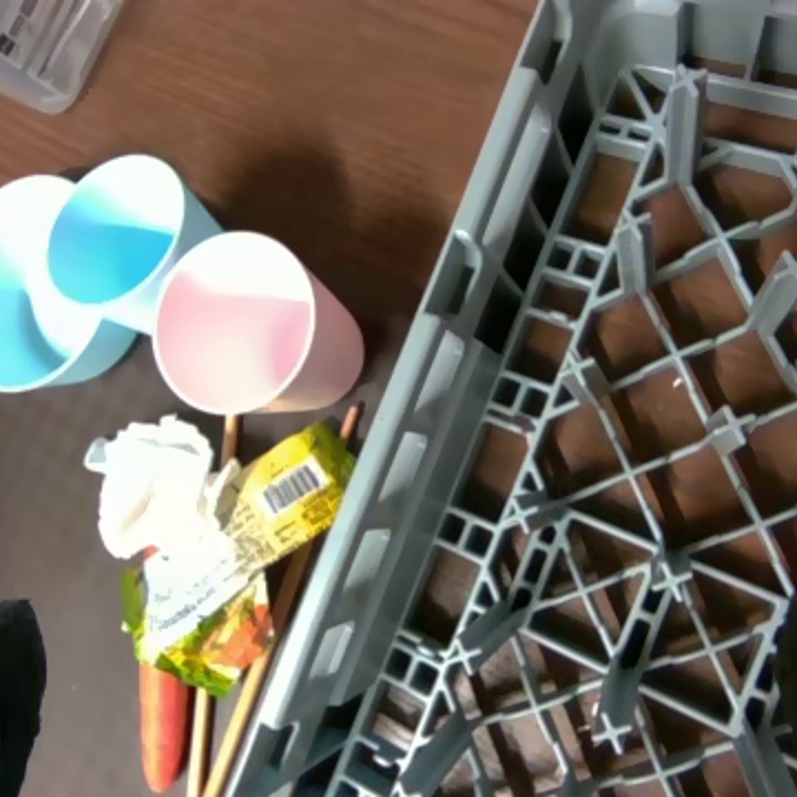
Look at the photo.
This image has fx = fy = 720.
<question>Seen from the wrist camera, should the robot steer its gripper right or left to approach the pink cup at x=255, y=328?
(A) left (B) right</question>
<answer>A</answer>
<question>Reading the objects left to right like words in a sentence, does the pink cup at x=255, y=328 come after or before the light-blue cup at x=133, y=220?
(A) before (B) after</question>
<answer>B</answer>
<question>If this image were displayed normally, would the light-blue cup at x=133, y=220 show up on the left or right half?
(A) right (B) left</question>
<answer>B</answer>
